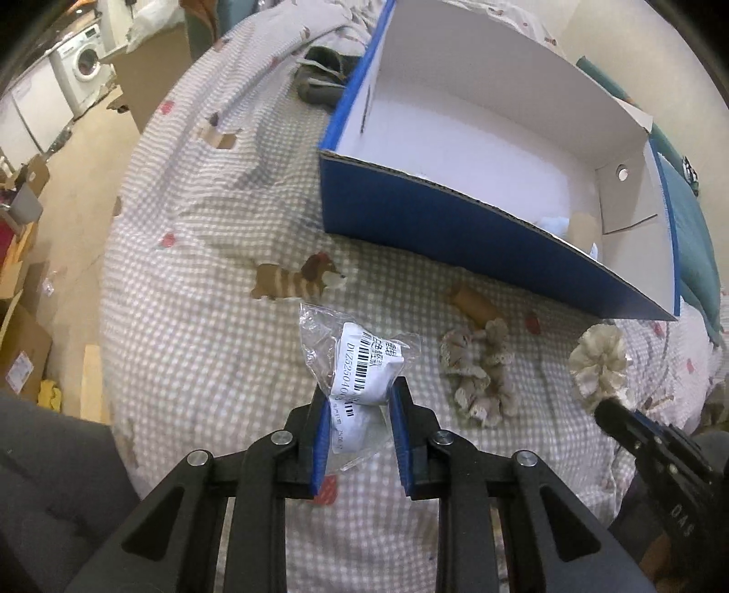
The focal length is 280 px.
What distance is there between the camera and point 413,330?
19.5 centimetres

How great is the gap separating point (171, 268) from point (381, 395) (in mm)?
184

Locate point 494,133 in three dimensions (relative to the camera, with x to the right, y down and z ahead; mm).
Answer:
(151, -201, 246)

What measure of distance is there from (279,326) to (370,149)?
0.18 meters

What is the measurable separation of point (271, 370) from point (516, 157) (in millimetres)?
322

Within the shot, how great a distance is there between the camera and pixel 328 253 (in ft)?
0.67

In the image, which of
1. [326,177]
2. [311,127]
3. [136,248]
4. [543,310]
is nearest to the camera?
[326,177]

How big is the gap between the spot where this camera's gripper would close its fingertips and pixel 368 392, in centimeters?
2.4

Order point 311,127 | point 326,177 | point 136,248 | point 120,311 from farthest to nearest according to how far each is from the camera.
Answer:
point 311,127 > point 136,248 > point 120,311 > point 326,177

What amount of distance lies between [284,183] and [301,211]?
47 mm

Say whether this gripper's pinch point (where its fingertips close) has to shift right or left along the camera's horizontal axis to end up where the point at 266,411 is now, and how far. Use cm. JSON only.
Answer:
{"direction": "left", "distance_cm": 5.3}

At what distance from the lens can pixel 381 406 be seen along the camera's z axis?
0.11 meters

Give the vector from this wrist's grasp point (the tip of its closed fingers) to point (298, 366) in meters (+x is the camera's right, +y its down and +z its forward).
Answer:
(-0.039, 0.000, 0.039)

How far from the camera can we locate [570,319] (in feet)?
0.75

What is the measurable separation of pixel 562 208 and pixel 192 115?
17.16 inches

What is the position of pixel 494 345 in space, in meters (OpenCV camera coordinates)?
(0.100, 0.027, 0.194)

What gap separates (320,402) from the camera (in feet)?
0.33

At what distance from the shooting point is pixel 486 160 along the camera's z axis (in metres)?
0.24

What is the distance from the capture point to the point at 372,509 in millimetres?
132

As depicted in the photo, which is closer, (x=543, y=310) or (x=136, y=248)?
(x=136, y=248)

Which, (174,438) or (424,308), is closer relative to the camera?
(174,438)

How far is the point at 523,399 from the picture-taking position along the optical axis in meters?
0.18

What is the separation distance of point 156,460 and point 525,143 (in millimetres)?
455

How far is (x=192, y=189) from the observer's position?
0.21 meters

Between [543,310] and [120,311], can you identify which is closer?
[120,311]

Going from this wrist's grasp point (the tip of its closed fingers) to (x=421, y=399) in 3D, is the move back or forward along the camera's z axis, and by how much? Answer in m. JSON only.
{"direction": "forward", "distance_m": 0.036}

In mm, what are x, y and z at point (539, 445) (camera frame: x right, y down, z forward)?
(134, 102, 163)
